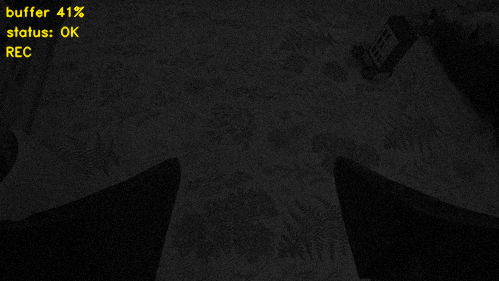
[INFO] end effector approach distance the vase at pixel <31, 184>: 13 mm
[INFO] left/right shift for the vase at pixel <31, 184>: left 161 mm
